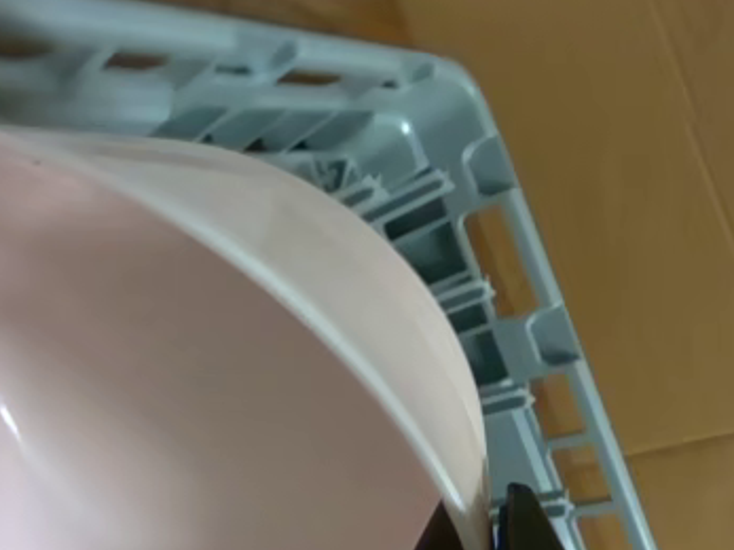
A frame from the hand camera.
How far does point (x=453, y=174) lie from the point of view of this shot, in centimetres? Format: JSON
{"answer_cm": 36.6}
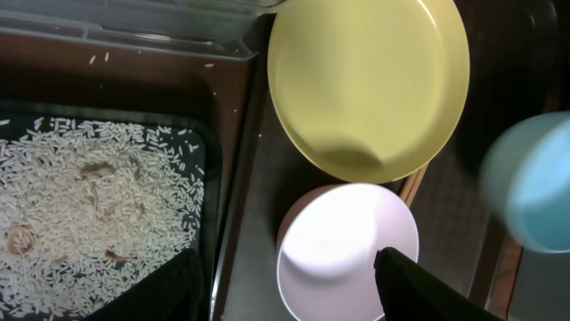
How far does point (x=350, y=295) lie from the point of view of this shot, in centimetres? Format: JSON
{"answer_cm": 26.5}
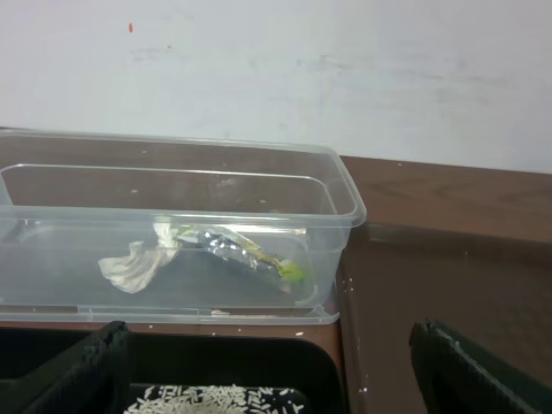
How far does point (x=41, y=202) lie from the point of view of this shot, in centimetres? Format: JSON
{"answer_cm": 37.0}
